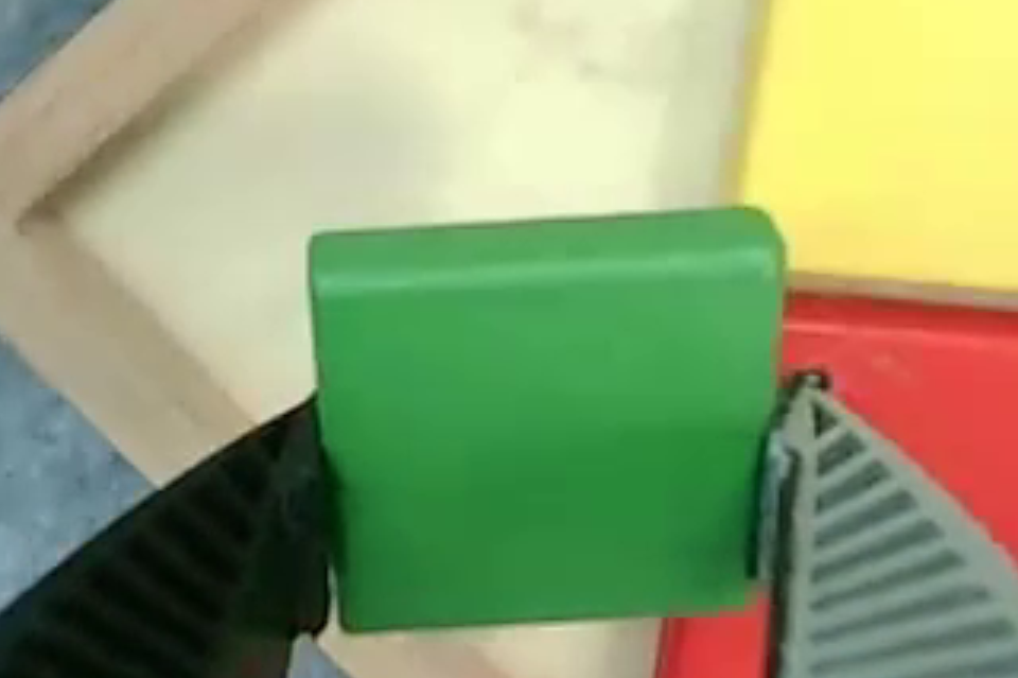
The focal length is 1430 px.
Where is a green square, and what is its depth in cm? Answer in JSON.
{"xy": [548, 348], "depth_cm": 11.6}
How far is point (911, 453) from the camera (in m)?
0.148
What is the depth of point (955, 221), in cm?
13.8
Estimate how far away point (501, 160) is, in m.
0.146
